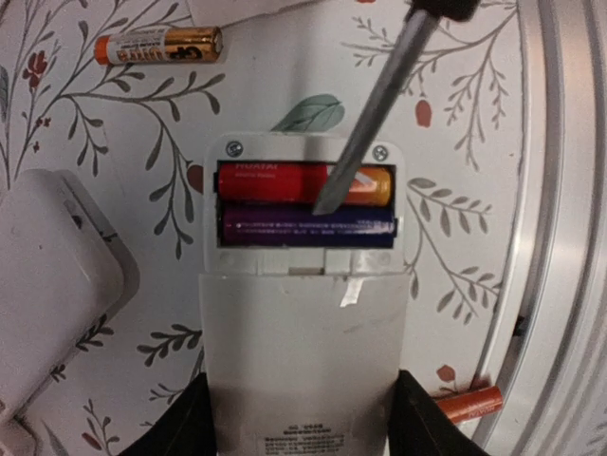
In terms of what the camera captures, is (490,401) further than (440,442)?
Yes

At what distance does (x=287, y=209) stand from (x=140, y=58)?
67 millimetres

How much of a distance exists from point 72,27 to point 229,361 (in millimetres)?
132

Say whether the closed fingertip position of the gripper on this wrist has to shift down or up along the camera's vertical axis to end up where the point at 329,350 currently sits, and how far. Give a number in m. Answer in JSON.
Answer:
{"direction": "up", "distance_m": 0.019}

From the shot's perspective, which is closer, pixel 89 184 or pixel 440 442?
pixel 440 442

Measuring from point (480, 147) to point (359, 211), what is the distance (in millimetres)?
48

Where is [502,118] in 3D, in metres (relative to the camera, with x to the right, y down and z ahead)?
(0.066, -0.035, 0.089)

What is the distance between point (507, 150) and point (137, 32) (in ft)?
0.407

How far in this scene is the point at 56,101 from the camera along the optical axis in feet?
0.297

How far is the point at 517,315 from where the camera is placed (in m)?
0.096

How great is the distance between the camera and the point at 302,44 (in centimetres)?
8.8

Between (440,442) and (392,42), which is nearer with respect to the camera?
(440,442)

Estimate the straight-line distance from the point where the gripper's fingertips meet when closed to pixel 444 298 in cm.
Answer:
5.3

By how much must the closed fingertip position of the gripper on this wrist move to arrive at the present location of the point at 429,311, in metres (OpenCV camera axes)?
(0.041, -0.024, 0.002)

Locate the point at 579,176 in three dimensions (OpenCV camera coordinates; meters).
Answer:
(0.104, -0.018, 0.090)

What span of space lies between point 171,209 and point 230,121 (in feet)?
0.106

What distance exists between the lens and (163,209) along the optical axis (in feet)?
0.307

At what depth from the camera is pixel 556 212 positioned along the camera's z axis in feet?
0.300

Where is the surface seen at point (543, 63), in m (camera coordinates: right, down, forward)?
(0.090, -0.059, 0.086)

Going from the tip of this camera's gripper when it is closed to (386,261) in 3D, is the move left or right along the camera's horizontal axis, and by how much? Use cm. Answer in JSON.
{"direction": "right", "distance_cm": 2.2}

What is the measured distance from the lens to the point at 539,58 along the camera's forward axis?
0.283 ft

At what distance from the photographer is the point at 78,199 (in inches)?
3.61

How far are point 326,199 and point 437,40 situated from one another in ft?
0.220

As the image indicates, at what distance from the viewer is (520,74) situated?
0.087 metres

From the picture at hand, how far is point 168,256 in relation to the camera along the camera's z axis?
9.5cm
